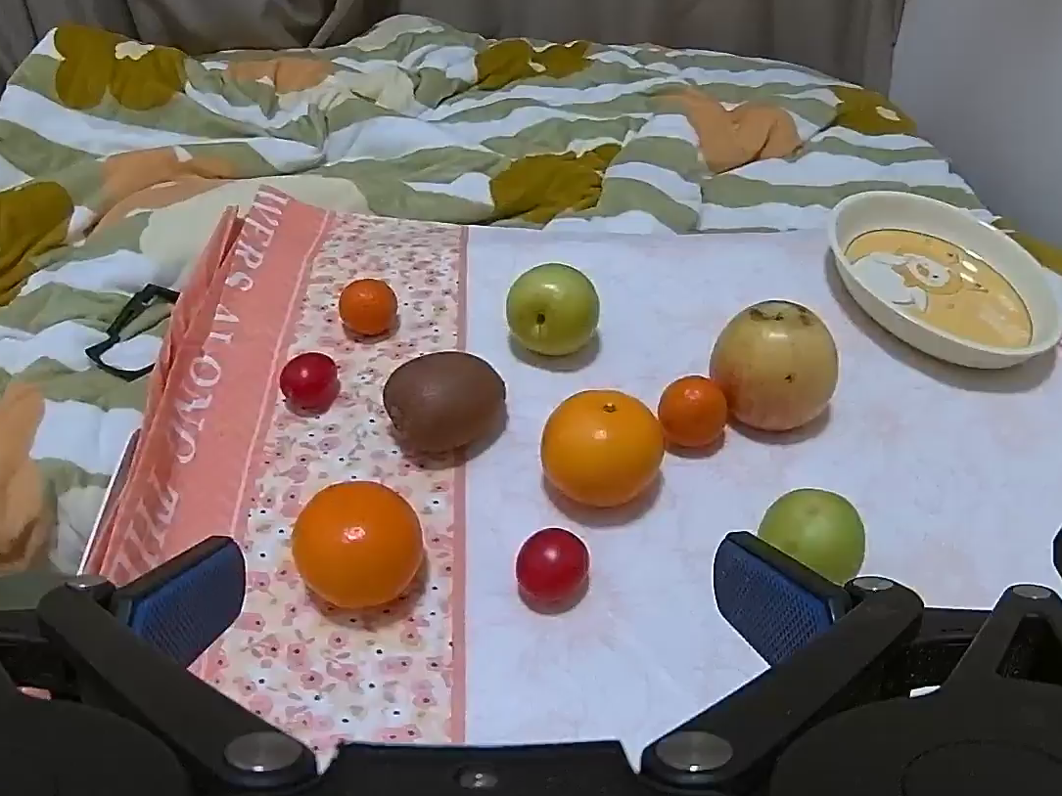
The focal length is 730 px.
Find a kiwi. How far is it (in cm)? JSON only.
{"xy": [442, 402], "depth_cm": 36.4}
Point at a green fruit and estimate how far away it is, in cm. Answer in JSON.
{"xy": [812, 525], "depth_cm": 28.6}
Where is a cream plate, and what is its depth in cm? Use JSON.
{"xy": [932, 274], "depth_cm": 48.5}
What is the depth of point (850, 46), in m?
1.418
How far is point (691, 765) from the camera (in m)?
0.059
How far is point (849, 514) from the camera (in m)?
0.290
